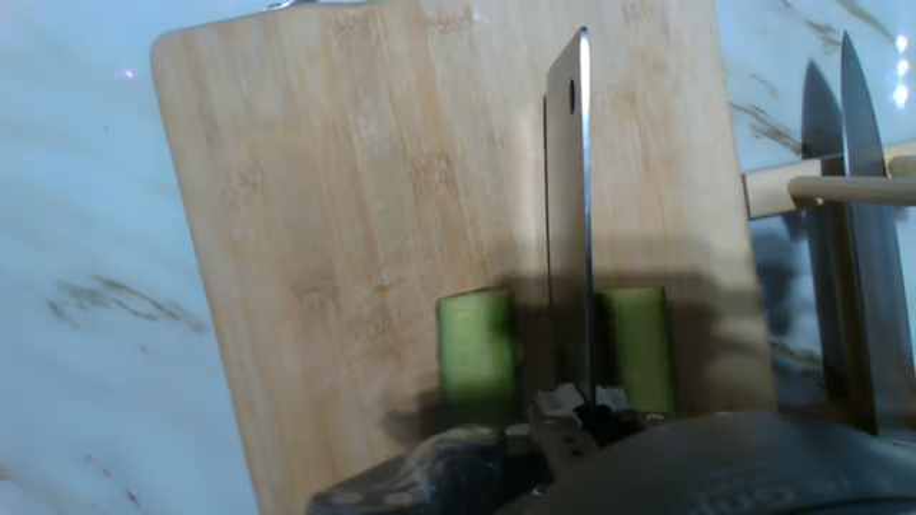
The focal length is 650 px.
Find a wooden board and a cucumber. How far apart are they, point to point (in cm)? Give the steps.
Wooden board: pixel (351, 112), depth ≈ 27.4 cm
Cucumber: pixel (478, 364), depth ≈ 26.7 cm
Offset across the image ≈ 11.8 cm
Depth offset = 27.4 - 26.7 = 0.7 cm
Distance = √(offset across the image² + depth offset²) = √(11.8² + 0.7²) = 11.8 cm
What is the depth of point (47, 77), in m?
0.292
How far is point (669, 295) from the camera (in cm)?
28.0
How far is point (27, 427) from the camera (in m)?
0.309
